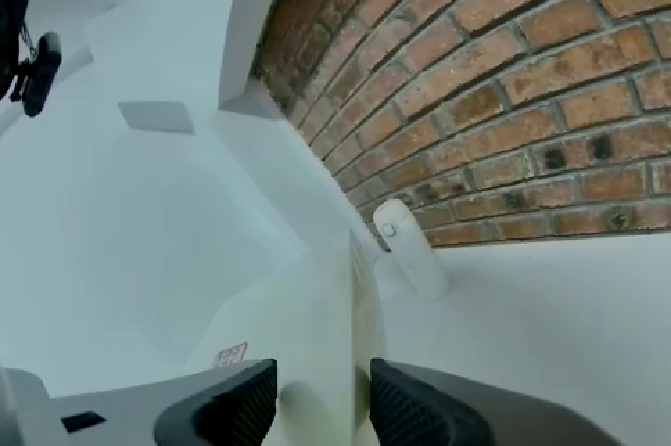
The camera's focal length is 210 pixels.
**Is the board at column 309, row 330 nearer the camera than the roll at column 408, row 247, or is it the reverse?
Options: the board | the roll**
the board

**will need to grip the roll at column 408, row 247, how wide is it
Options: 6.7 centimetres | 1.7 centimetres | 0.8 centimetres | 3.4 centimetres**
6.7 centimetres

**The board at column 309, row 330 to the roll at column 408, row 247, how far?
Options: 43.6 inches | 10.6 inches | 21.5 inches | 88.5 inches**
10.6 inches

